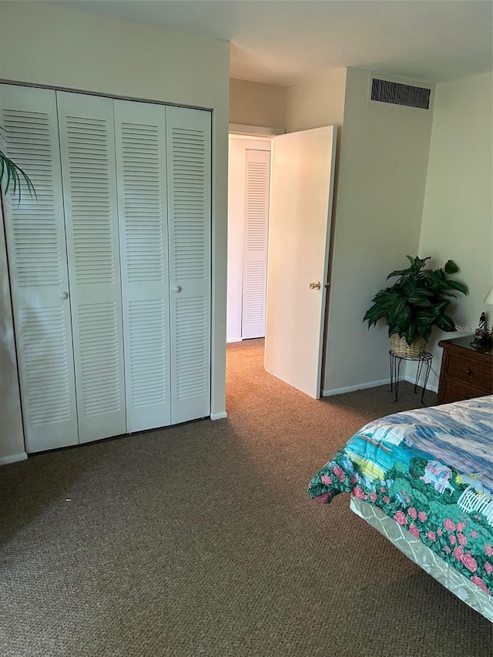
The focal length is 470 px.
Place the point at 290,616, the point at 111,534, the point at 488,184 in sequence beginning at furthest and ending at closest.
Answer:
the point at 488,184
the point at 111,534
the point at 290,616

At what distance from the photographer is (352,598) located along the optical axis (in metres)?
1.91

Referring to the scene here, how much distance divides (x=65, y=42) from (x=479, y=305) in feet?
10.6

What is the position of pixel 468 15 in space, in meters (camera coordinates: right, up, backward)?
(1.11, 1.57, -2.35)

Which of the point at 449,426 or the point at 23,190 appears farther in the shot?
the point at 23,190

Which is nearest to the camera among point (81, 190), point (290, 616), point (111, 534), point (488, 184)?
point (290, 616)

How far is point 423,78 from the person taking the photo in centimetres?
356

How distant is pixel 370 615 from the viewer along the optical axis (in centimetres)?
183

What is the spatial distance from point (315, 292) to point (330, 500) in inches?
75.1

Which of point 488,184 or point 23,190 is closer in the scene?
point 23,190

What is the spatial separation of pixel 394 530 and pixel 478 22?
8.32 feet

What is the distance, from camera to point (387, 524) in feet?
6.40

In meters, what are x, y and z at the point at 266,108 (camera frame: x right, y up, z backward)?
(0.16, 1.82, -3.88)

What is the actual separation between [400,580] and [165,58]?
2.96 meters

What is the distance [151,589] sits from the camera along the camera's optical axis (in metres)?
1.91

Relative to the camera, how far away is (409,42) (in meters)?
2.77

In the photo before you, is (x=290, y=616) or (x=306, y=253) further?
(x=306, y=253)

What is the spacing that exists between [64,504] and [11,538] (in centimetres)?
31

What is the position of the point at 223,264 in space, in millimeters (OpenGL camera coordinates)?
(-153, 431, -3168)

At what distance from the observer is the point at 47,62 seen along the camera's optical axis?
96.6 inches

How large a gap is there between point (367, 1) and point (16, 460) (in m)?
3.10

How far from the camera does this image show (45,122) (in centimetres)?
252

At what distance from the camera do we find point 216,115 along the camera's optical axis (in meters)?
2.93
